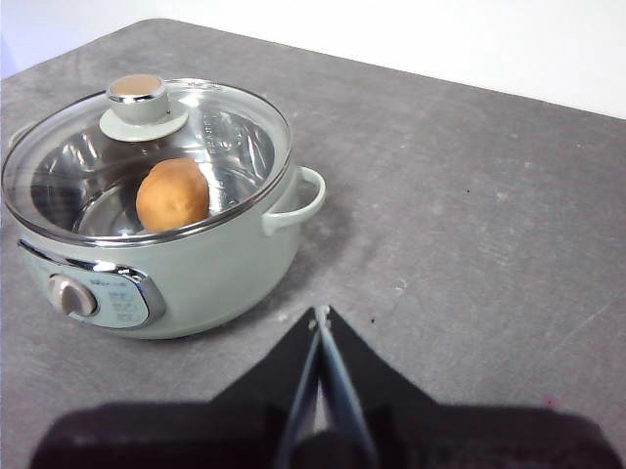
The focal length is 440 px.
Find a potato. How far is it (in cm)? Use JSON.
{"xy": [173, 193], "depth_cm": 38.9}
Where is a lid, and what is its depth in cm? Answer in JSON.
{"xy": [148, 157], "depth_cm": 43.6}
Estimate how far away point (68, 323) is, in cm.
41.4
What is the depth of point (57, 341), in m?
0.401
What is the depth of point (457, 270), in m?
0.465
